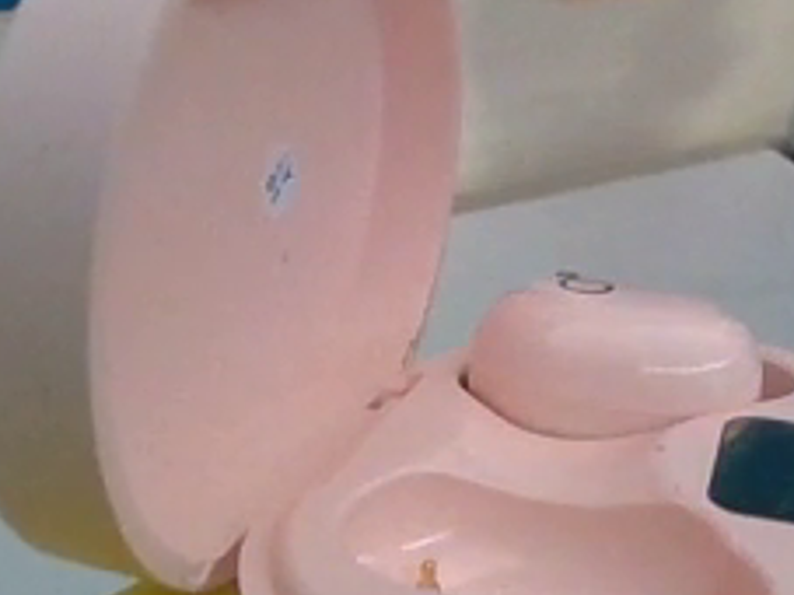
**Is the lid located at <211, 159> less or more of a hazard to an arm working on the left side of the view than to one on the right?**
More

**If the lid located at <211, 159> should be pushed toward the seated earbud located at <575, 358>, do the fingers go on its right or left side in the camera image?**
Left

